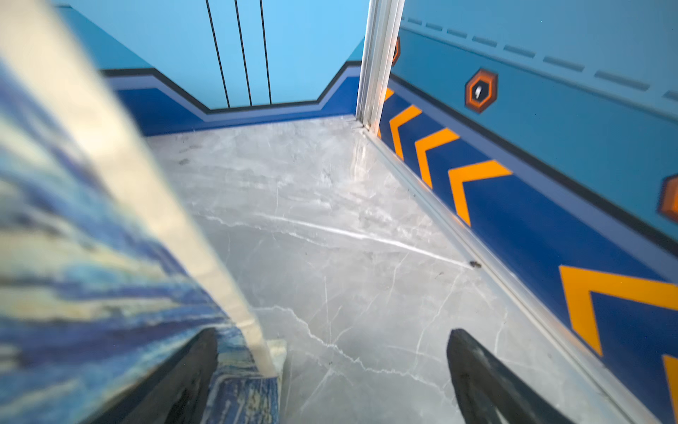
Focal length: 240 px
Guess how far the surface at (485,191) is from the lens.
Options: 306 mm | 128 mm | 198 mm
306 mm
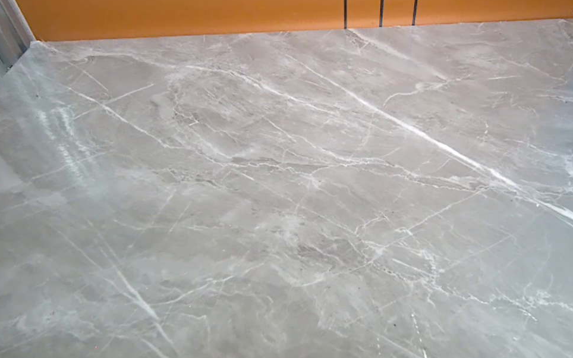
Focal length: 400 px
Guess how far the surface at (311,206) is from the lens.
Options: 241 mm | 25 mm | 113 mm | 53 mm
241 mm
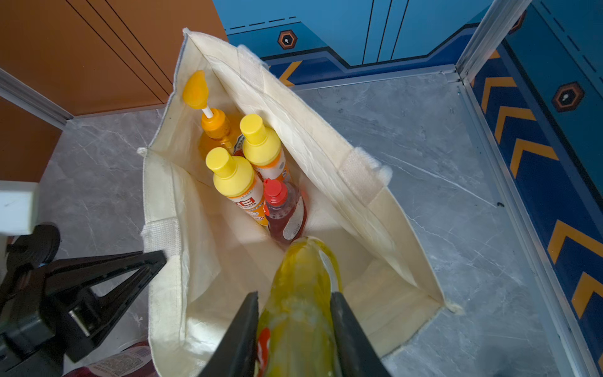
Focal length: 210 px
Guess how far the surface at (121,308) is from the lens.
Options: 196 mm | 326 mm
196 mm
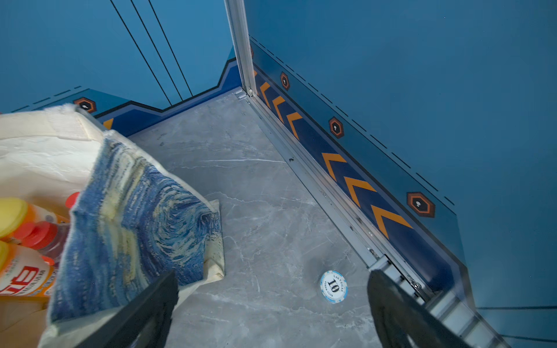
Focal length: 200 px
Guess how far the surface at (70,19) is from the lens.
Options: 405 mm | 221 mm
405 mm
